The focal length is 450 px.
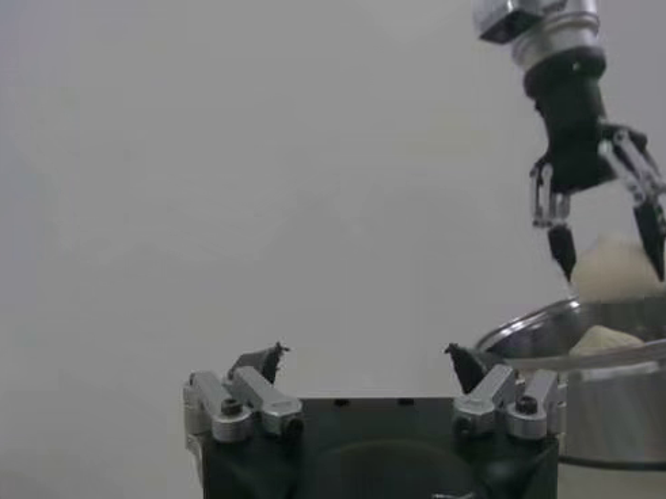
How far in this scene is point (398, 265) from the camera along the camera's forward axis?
539 mm

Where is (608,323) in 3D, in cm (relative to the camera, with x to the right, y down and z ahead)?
(28.7, 7.7, 45.5)

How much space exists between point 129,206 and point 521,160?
19.13 inches

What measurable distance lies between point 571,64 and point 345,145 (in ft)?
0.86

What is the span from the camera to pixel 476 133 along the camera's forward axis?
52.4cm

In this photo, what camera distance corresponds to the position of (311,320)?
0.55m

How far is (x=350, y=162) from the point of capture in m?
0.54

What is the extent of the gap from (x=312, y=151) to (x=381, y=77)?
0.394 feet

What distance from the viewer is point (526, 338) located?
0.45 metres

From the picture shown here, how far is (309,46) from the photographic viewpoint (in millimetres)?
542

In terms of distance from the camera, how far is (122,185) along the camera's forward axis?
1.875ft

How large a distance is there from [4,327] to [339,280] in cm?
44.9

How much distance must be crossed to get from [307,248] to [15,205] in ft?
1.27

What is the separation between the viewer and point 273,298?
557 millimetres

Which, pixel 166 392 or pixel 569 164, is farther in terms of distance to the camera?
pixel 166 392

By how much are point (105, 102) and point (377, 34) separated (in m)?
0.35

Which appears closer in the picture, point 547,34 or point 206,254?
point 547,34

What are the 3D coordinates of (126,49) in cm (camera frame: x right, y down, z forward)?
(-25.9, -25.1, 56.3)

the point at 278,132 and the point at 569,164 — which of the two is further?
the point at 278,132

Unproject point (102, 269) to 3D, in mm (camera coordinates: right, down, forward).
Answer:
(-296, 25, 577)

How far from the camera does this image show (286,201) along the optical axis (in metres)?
0.55
